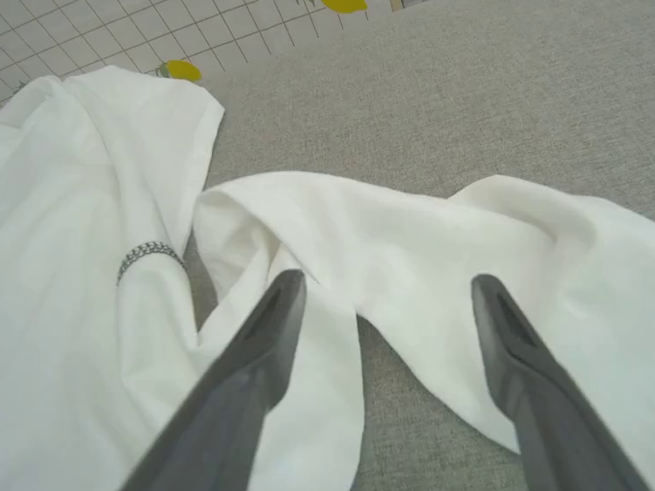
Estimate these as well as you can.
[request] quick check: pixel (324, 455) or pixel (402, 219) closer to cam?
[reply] Pixel (324, 455)
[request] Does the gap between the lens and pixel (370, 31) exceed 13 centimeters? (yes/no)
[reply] Yes
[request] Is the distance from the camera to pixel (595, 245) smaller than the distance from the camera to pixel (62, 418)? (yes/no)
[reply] Yes
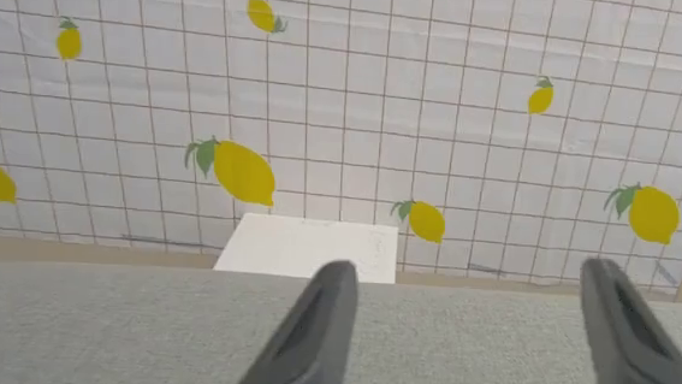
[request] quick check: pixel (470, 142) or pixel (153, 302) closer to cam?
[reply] Pixel (153, 302)
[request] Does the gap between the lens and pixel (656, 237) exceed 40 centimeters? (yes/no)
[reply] Yes
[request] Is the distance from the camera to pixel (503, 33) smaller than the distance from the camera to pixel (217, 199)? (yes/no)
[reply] Yes
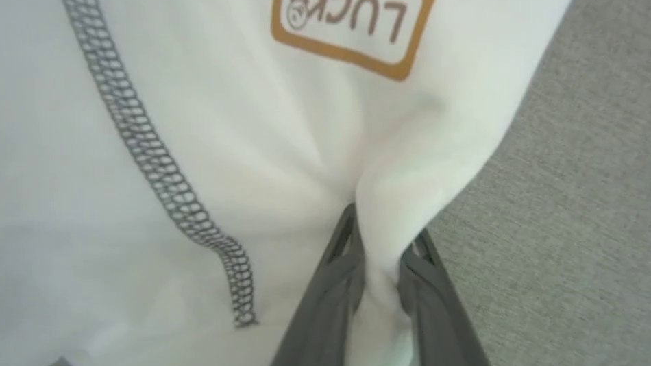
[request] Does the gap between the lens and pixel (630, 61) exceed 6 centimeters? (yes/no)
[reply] Yes
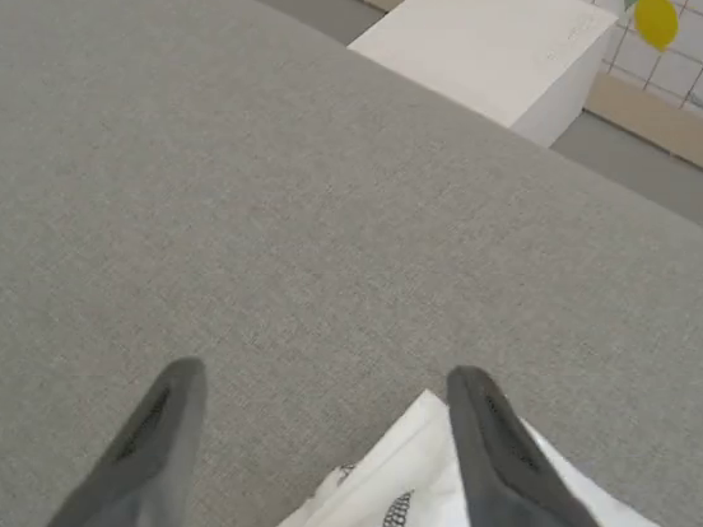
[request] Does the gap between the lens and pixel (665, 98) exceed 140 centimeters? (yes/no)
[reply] No
